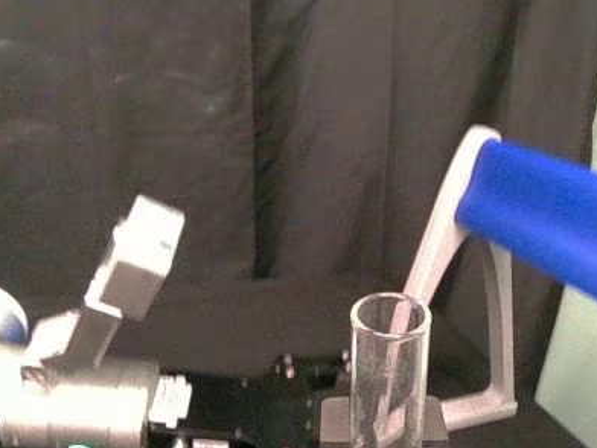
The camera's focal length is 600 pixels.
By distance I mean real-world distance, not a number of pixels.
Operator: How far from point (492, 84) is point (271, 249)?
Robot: 15.1 inches
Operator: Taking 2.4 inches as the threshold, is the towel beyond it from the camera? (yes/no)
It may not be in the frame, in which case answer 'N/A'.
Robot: N/A
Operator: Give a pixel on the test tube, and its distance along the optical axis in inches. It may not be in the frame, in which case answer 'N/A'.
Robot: (387, 386), 5.0 inches
